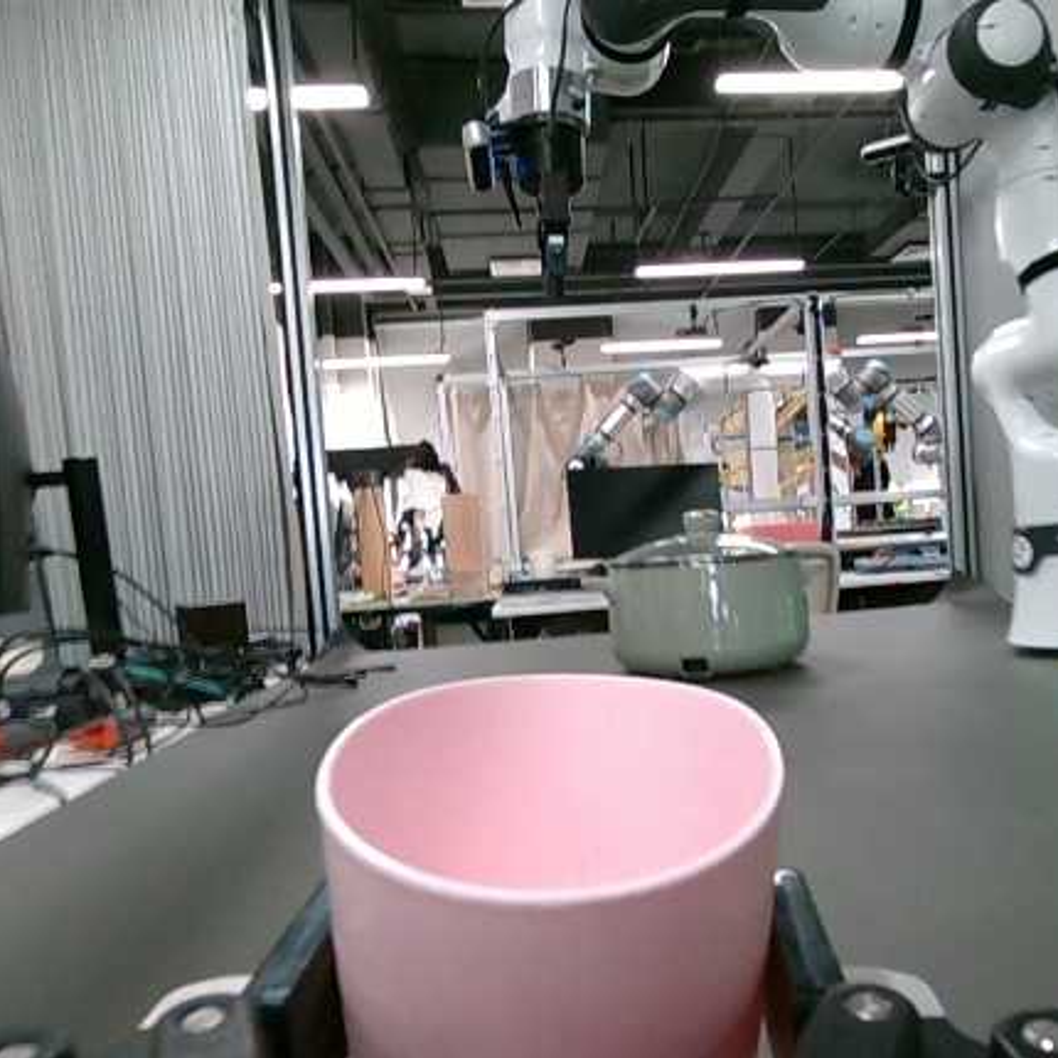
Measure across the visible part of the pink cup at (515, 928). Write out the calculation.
Real size: about 5.4 cm
Edge pixels: (333, 928), (768, 928)
Size in pixels = 768 - 333 = 435 px
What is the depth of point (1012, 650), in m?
1.14
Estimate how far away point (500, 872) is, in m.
0.16
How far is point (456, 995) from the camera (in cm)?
10.4
